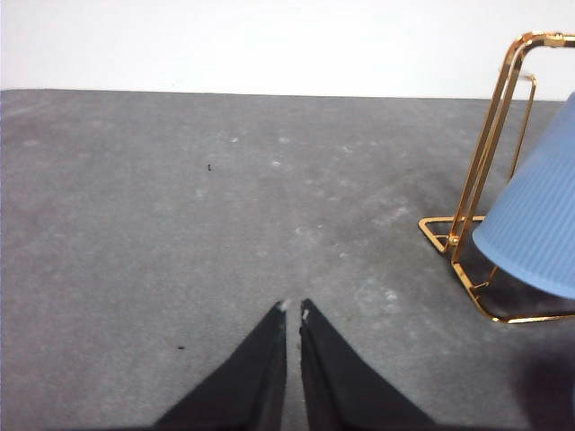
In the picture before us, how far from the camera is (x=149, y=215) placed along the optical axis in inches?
14.69

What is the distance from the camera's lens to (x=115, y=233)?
1.144 ft

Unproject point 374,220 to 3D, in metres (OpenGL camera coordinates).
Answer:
(0.077, -0.004, -0.391)

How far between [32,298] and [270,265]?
16.7 centimetres

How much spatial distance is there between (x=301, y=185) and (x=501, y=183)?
236 mm

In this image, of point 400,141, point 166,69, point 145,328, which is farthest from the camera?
point 166,69

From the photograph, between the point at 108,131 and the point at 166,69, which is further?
the point at 166,69

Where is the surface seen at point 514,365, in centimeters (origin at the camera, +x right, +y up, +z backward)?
(13.9, -9.5, -25.8)

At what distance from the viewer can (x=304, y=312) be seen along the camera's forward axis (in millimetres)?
112

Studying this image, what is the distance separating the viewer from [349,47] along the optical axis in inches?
27.02

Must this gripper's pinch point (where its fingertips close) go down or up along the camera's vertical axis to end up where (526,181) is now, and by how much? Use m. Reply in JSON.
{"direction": "up", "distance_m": 0.051}

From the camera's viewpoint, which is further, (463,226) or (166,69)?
(166,69)

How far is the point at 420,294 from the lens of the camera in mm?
308

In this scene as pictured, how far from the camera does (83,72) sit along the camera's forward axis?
65.8 cm

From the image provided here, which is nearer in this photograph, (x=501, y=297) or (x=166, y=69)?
(x=501, y=297)

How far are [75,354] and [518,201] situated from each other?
0.944 feet

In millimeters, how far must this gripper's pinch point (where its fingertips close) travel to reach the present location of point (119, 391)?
158

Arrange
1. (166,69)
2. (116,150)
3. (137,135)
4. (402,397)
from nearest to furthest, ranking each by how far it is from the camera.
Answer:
(402,397), (116,150), (137,135), (166,69)

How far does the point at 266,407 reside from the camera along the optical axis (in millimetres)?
85

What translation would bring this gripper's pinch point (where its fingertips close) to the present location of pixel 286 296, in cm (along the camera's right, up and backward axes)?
(-0.7, -2.9, -17.4)

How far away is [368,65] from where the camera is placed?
70.8 cm

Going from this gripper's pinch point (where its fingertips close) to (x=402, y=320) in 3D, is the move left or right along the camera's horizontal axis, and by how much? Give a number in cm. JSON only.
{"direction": "right", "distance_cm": 7.5}

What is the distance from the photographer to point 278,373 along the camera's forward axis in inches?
3.83

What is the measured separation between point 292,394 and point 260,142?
36.5cm

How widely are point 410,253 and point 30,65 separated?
2.128 ft

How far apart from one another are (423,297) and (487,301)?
4.8cm

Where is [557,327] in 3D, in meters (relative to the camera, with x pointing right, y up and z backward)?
(0.185, -0.079, -0.289)
